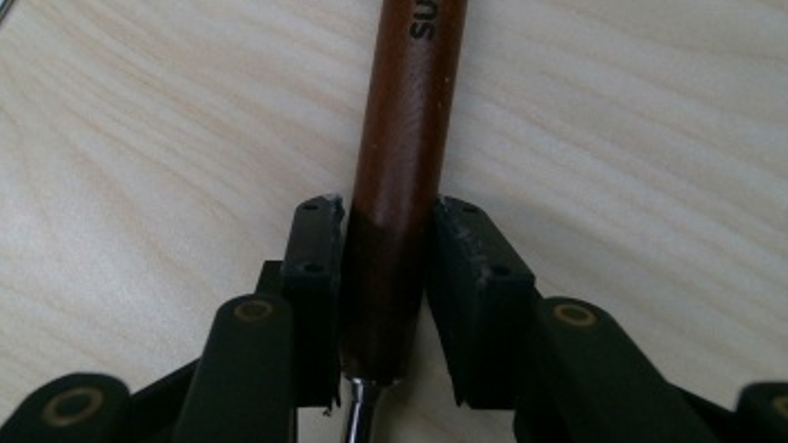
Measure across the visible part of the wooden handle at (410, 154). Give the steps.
Real size ≈ 1.4 cm
Edge pixels: (362, 146), (441, 159)
Size in pixels = √((441 − 362)² + (159 − 146)²) = 80 px
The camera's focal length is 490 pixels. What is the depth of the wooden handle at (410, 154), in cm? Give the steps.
Distance = focal length × real size ÷ size in pixels = 490 × 1.4 ÷ 80 = 8.6 cm
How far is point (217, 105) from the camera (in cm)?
11.7
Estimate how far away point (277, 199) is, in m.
0.12
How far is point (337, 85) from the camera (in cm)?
11.5
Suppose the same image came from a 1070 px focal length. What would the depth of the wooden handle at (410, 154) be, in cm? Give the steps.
Distance = focal length × real size ÷ size in pixels = 1070 × 1.4 ÷ 80 = 18.7 cm
